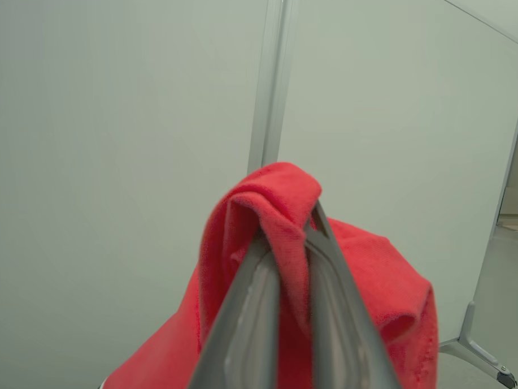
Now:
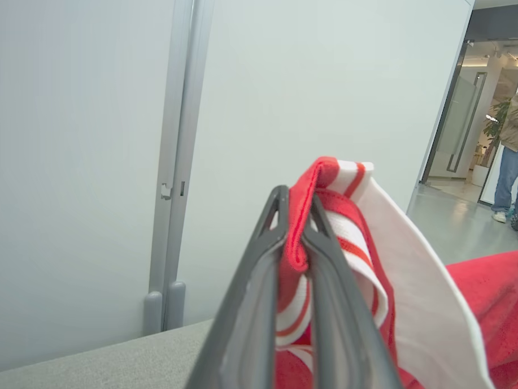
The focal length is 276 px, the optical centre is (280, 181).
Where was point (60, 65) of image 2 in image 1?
[157, 158]
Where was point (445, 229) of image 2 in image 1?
out of view
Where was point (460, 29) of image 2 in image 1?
out of view
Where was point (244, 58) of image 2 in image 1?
[308, 133]
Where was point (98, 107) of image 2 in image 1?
[184, 190]
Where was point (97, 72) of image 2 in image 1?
[185, 161]
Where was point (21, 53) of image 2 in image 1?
[127, 151]
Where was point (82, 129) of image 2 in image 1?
[171, 209]
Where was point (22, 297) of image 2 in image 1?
[112, 359]
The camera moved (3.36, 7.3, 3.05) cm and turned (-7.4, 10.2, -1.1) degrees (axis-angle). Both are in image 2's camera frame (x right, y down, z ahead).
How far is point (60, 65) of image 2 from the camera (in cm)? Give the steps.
In image 1: (157, 158)
Lens distortion: too large to triangulate
Depth by eye ≈ 42.6 cm
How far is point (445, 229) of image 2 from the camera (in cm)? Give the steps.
In image 1: out of view, so can't triangulate
Depth by eye ≈ 250.4 cm
